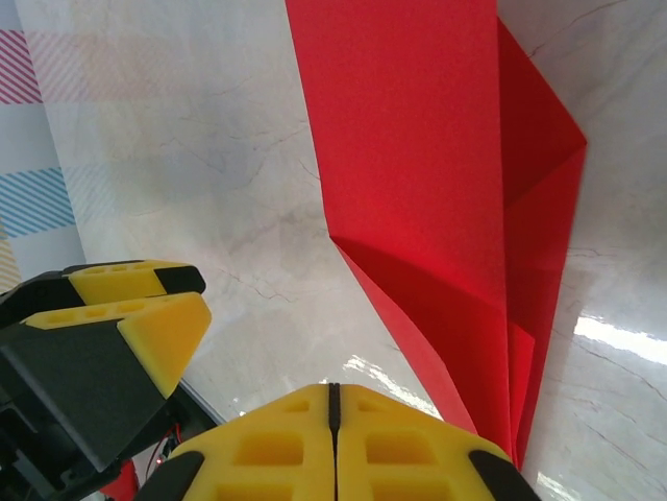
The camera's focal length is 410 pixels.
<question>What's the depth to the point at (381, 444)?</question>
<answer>around 2.7 in</answer>
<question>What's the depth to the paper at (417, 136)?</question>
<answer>around 5.0 in</answer>
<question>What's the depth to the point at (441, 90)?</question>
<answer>around 4.5 in</answer>
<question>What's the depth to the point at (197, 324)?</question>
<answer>around 6.9 in</answer>
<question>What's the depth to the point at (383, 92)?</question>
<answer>around 5.2 in</answer>
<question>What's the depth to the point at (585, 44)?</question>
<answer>around 3.8 in</answer>
